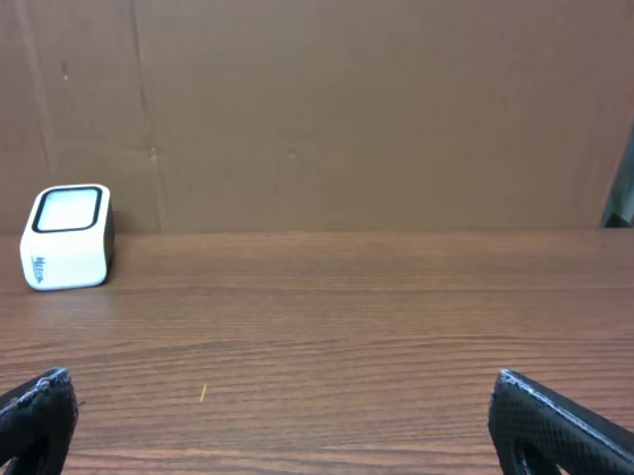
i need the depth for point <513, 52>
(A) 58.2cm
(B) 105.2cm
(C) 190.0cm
A
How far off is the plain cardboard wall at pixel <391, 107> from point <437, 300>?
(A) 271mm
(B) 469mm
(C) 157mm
A
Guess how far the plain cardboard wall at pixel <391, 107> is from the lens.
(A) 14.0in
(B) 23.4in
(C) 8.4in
B
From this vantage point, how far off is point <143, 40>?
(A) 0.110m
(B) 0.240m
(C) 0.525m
C
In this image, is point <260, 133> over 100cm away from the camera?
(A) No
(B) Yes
A
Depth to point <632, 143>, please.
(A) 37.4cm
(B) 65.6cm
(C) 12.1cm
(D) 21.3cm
B
